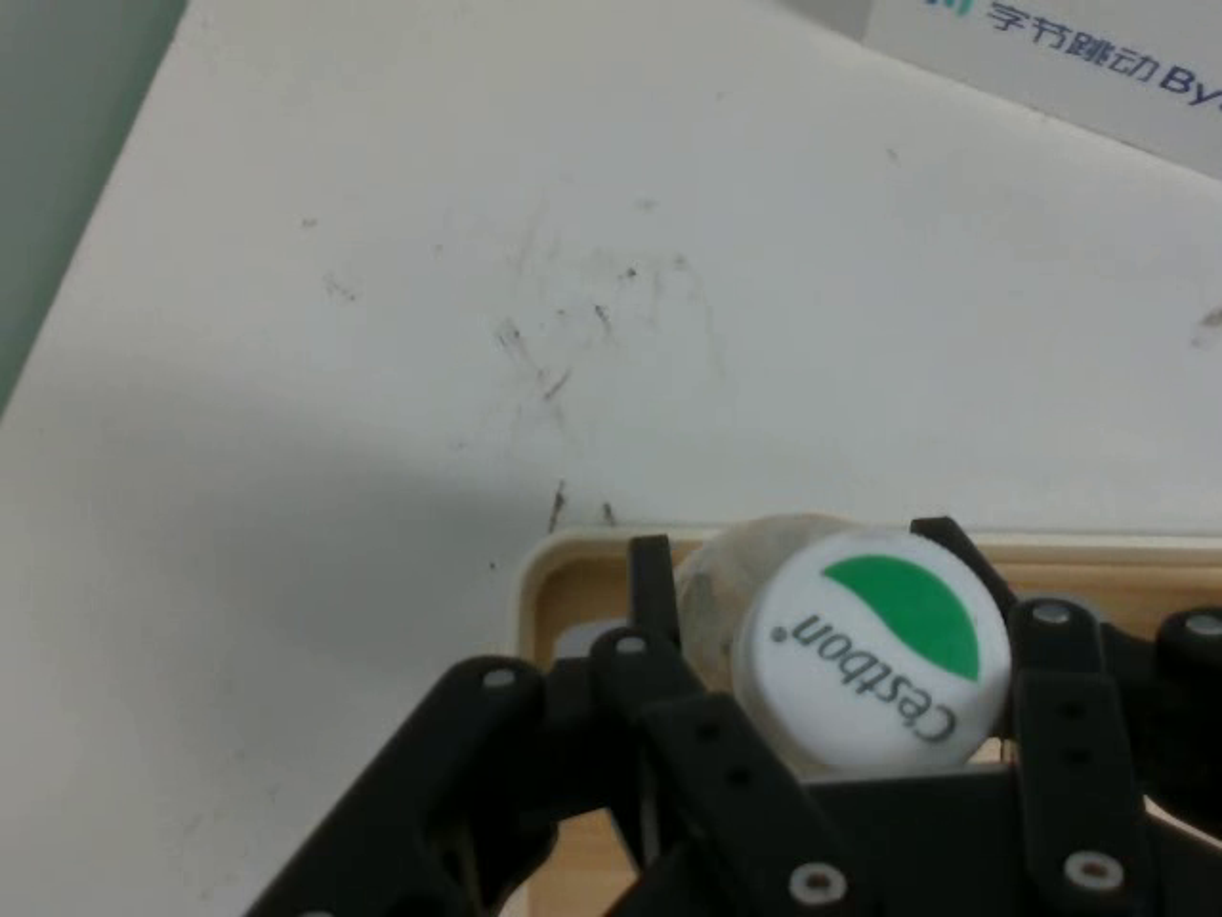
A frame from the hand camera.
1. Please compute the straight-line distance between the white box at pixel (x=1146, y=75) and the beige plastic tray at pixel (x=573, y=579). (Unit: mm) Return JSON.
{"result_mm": 223}
